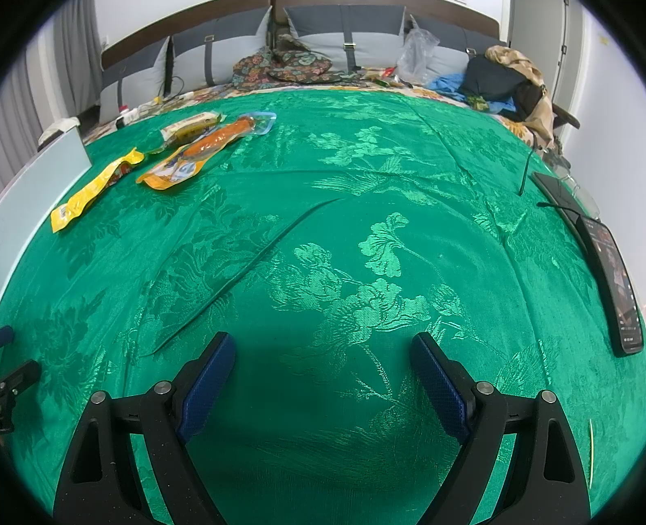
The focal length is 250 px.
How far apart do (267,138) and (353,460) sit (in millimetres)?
305

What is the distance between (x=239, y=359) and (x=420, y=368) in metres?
0.085

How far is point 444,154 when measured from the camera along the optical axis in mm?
245

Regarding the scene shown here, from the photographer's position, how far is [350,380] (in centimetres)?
10.6

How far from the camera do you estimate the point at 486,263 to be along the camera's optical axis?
0.480ft

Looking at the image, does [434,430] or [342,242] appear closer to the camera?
[434,430]

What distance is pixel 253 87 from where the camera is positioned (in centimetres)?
76.2

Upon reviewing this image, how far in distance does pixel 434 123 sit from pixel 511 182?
0.531ft

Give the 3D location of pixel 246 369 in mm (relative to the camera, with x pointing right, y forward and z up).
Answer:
(-37, 109, -51)

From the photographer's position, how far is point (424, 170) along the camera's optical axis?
217 millimetres

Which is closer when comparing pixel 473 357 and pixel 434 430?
pixel 434 430

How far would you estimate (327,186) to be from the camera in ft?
0.644

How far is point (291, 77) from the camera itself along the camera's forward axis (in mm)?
766

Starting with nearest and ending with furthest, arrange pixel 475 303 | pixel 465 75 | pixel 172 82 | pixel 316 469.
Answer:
pixel 316 469 → pixel 475 303 → pixel 465 75 → pixel 172 82

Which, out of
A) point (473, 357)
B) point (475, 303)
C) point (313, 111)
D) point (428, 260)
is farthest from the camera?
point (313, 111)

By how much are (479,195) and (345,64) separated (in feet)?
3.549

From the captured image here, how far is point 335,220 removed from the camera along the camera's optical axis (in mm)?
170

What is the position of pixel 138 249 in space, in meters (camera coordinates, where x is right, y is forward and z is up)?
(-0.145, 0.159, 0.011)

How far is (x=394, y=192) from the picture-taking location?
192mm

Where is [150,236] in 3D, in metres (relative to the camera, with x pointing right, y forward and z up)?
(-0.139, 0.167, 0.021)

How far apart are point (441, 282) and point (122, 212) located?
0.938 feet

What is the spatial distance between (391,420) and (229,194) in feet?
0.639

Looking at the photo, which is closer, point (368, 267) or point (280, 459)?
point (280, 459)
